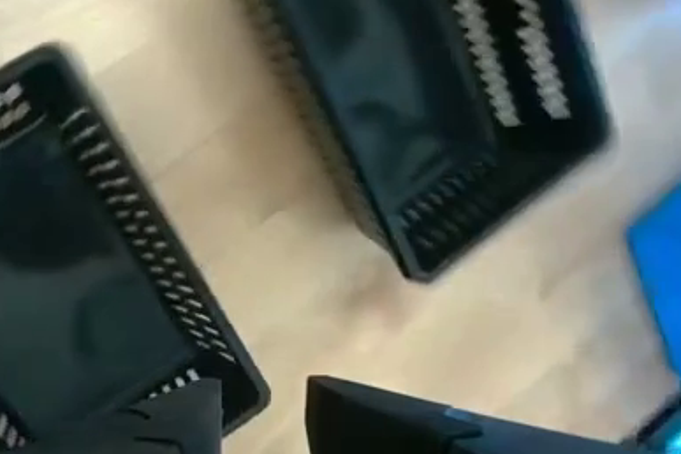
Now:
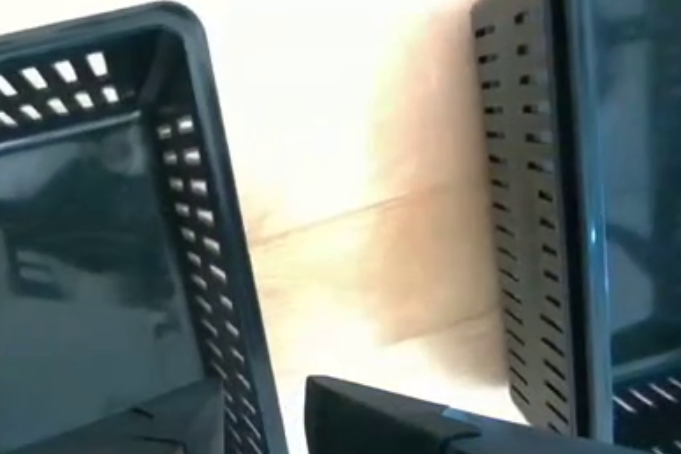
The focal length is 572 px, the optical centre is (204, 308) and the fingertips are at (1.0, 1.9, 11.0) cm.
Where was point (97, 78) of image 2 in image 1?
[14, 101]
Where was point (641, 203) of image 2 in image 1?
[406, 82]
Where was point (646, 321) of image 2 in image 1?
[428, 157]
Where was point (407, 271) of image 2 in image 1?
[256, 169]
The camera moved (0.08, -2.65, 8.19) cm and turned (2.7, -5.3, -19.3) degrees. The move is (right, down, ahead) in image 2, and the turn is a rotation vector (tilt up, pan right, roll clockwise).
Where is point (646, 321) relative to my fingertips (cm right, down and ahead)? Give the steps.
Match in image 1: (428, 157)
Lens distortion: small
Without the rotation = (428, 157) rotated by (-2.7, 5.3, 19.3) degrees = (523, 273)
Shift in x = 523 - 646 = -123 px
Pixels from centre = 523 - 204 = 319 px
Depth = (focal length × move right - pixels from centre × move ahead) / shift = (572 × 0.08 - 319 × 8.19) / (-123) = (45.76 - 2612.61) / (-123) = -2566.85 / (-123) = 20.9 cm
Right of the camera ≈ 16.4 cm
Down from the camera ≈ 0.5 cm
Offset = (right, down, depth) - fingertips = (16.4, 0.5, 20.9) - (1.0, 1.9, 11.0) = (15.4, -1.4, 9.9) cm
Between the fingers? no
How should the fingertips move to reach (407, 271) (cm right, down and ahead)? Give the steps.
Match in image 1: (256, 169)
Lens distortion: small
Without the rotation = (256, 169) rotated by (-2.7, 5.3, 19.3) degrees = (347, 229)
Shift in x = 347 - 407 = -60 px
Pixels from centre = 347 - 204 = 143 px
Depth = (focal length × move right - pixels from centre × move ahead) / shift = (572 × 0.08 - 143 × 8.19) / (-60) = (45.76 - 1171.17) / (-60) = -1125.41 / (-60) = 18.8 cm
Right of the camera = (x - centre x) × depth / focal length = (407 - 204) × 18.8 / 572 = 6.7 cm
Down from the camera = (y - centre y) × depth / focal length = (271 - 308) × 18.8 / 572 = -1.2 cm
Offset = (right, down, depth) - fingertips = (6.7, -1.2, 18.8) - (1.0, 1.9, 11.0) = (5.7, -3.1, 7.8) cm
Between the fingers? no
